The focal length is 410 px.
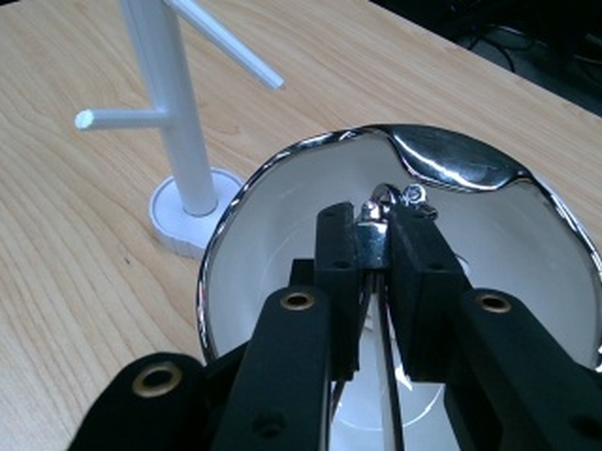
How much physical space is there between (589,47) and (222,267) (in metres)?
1.946

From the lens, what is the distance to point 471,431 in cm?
6.6

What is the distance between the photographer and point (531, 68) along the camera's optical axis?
1469 mm

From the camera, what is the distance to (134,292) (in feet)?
0.753

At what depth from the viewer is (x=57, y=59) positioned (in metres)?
0.362

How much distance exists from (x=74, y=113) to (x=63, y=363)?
0.641 ft

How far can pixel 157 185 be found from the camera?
0.276m

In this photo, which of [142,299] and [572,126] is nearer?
[142,299]

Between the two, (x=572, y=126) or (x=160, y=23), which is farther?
(x=572, y=126)

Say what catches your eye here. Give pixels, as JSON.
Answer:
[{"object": "metal clasp", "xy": [373, 230]}]

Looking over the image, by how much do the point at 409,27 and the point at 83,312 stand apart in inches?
14.88

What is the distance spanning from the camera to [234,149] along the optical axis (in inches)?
11.71

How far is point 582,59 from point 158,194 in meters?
1.806

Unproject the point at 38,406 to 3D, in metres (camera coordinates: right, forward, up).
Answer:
(-0.118, 0.195, -0.082)

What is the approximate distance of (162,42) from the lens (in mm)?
163

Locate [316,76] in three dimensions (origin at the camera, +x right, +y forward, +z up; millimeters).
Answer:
(14, 351, 129)

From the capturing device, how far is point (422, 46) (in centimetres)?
38.2
